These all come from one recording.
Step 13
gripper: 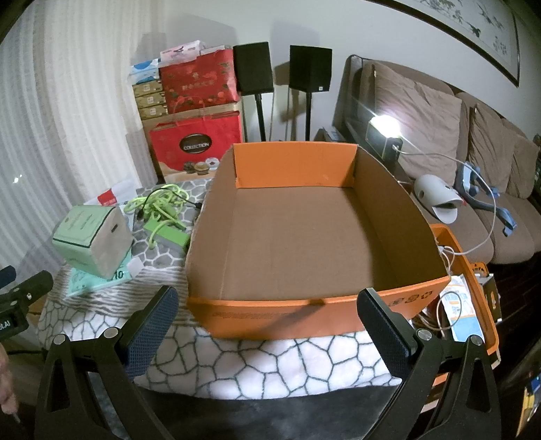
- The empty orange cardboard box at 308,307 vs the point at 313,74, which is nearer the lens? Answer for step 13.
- The empty orange cardboard box at 308,307.
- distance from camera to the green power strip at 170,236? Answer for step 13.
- 29.0 centimeters.
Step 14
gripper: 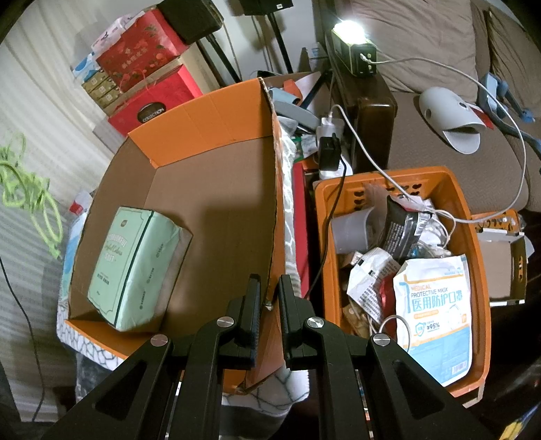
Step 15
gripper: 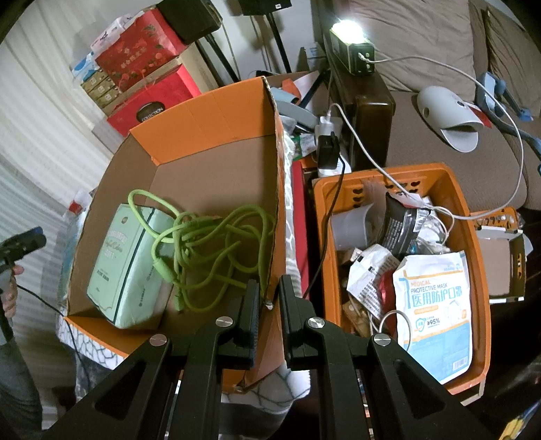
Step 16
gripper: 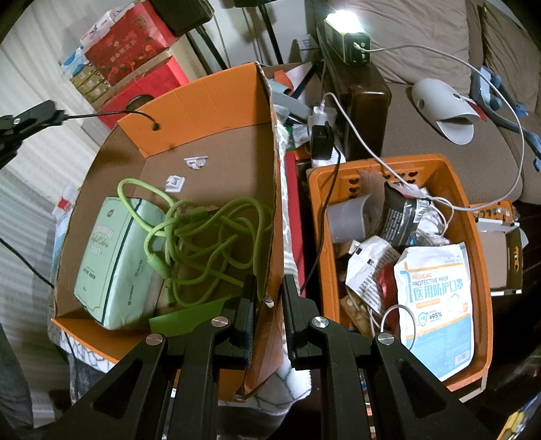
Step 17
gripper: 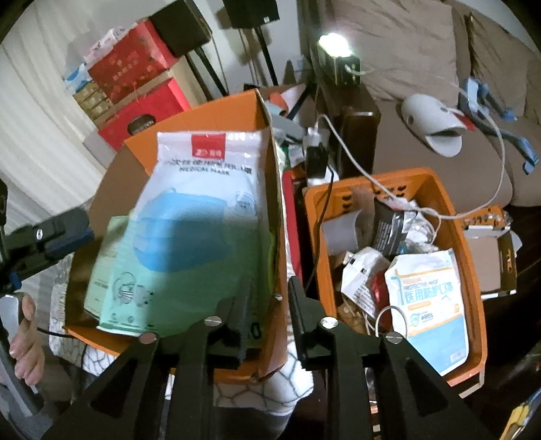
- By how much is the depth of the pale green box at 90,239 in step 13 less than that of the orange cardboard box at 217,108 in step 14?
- 6.0 centimeters.
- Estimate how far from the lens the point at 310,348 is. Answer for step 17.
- 6.9 centimeters.
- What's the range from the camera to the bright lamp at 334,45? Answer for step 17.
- 33.4 centimeters.
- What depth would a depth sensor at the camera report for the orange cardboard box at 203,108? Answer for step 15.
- 26.3 centimeters.
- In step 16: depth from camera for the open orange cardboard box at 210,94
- 24.0 centimeters.
